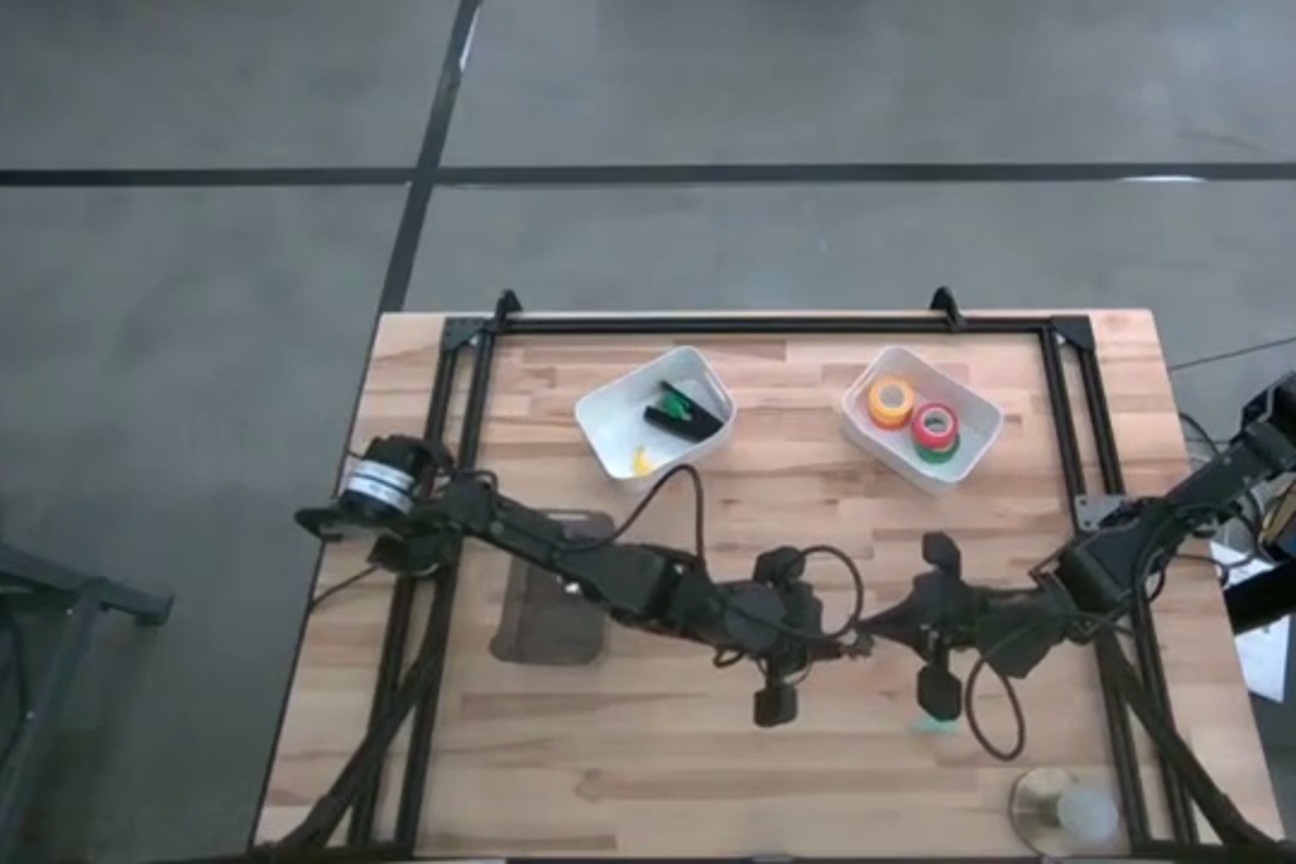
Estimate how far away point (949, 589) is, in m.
0.746
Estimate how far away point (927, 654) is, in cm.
78.3
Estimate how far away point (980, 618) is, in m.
0.754
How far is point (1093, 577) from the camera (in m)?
0.702
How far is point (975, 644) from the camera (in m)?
0.764
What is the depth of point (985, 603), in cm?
75.9
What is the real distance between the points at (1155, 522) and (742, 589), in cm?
38.0
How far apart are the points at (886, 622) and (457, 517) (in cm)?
46.1
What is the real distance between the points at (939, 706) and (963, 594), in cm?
11.0
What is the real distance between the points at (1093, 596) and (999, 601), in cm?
8.8
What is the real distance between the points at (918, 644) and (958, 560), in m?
0.113
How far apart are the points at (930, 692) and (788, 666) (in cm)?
13.9
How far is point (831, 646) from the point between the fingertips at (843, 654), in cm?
1.9
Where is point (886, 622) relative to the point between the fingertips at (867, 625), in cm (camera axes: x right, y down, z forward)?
1.9, -0.5, -1.0
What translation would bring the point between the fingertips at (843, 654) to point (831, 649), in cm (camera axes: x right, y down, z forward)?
-1.5, -1.0, -1.7
